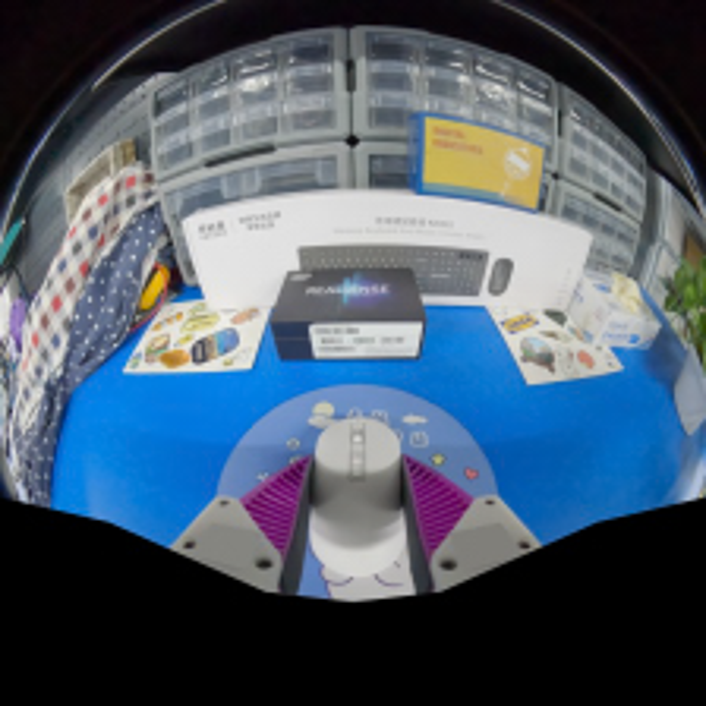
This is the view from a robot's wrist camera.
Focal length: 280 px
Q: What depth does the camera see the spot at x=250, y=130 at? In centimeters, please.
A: 23.4 cm.
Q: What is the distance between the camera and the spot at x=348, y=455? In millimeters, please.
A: 136 mm.
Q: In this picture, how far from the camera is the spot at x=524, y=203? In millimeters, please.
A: 229 mm.
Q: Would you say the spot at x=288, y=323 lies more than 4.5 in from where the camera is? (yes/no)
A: Yes.
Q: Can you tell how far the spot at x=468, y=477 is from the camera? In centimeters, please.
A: 18.4 cm.
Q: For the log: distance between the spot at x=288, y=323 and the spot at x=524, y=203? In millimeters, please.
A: 288 mm.
